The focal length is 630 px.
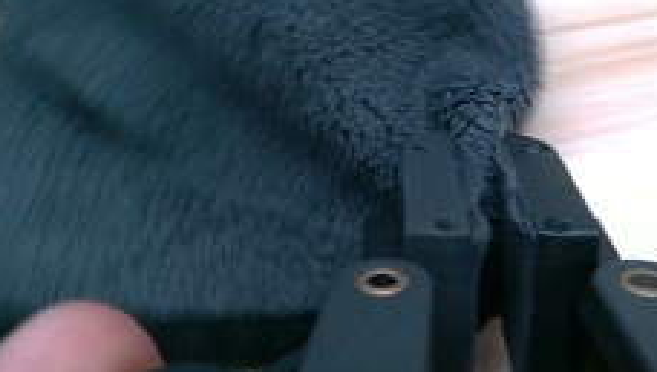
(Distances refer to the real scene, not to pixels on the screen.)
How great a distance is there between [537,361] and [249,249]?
0.051m

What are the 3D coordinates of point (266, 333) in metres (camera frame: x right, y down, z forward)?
(-0.010, 0.024, 0.103)

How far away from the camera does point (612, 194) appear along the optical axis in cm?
11.1

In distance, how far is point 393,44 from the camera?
4.36 inches

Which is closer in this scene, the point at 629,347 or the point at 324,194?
the point at 629,347

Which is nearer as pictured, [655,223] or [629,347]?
[629,347]

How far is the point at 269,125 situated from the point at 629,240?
0.226ft

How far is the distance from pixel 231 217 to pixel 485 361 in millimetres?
50

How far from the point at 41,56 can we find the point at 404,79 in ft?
0.245

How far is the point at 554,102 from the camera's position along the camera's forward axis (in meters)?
0.119

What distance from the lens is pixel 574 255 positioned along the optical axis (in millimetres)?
74

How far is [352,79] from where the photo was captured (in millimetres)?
108

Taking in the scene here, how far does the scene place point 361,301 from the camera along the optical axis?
69mm

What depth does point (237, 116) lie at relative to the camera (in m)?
0.119

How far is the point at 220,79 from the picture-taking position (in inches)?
4.67

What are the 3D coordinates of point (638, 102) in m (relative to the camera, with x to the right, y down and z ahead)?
(0.062, -0.017, 0.118)

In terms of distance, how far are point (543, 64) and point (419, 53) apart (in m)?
0.032

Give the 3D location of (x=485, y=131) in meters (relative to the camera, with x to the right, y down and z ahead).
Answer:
(0.026, -0.009, 0.101)

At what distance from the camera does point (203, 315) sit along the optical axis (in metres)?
0.105

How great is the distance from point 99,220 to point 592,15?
0.354ft
